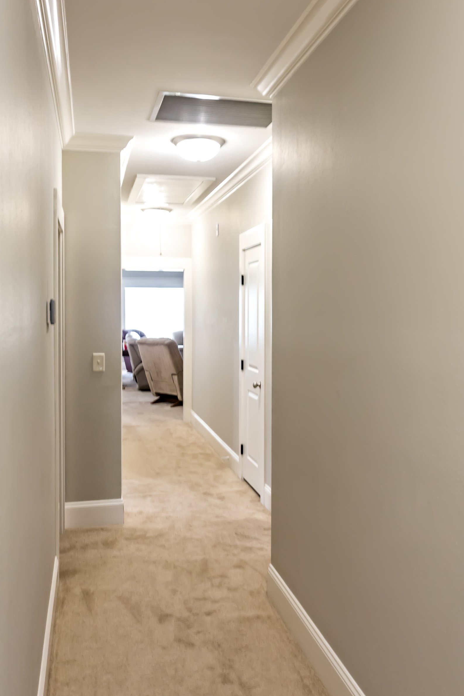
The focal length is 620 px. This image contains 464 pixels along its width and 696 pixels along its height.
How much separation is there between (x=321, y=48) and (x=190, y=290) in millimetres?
5248

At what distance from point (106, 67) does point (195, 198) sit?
11.2 ft

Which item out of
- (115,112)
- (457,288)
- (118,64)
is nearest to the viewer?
(457,288)

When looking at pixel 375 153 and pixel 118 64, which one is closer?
pixel 375 153

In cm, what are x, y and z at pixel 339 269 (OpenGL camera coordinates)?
(39, 28, -220)

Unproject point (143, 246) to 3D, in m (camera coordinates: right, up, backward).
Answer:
(-1.06, 1.21, -7.31)

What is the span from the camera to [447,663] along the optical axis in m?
1.57

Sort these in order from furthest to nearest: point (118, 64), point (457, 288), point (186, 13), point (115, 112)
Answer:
point (115, 112) → point (118, 64) → point (186, 13) → point (457, 288)

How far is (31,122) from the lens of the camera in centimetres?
182

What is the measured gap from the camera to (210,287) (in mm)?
6465

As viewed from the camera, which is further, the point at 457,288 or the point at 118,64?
the point at 118,64

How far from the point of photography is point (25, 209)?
5.43ft

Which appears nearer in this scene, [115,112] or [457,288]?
[457,288]

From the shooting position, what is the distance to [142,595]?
122 inches

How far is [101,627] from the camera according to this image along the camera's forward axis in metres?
2.81

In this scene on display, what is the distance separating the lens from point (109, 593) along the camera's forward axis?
3126 millimetres

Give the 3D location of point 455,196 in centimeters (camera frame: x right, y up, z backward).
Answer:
(55, 37, -149)

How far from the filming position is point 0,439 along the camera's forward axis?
120 cm

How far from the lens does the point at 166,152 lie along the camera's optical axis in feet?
14.3

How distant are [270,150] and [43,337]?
2434 millimetres

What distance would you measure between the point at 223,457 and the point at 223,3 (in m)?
4.27

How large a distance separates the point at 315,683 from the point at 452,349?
1522 millimetres

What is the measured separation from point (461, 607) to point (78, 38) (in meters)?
2.39
